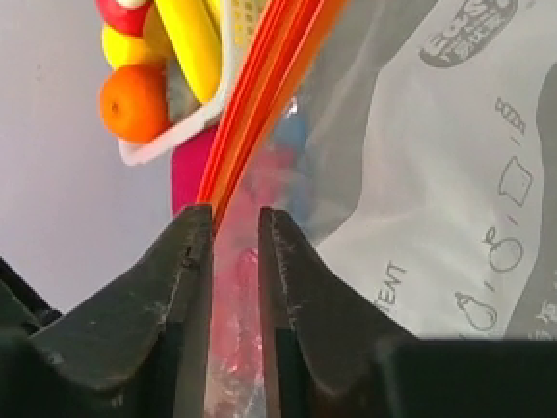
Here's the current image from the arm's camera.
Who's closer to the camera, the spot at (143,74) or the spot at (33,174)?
spot at (143,74)
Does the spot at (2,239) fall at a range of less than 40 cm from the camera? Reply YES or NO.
NO.
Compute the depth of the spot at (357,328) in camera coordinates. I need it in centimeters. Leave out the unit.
8.8
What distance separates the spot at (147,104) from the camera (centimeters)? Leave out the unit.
67.8
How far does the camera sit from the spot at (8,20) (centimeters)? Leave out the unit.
79.9
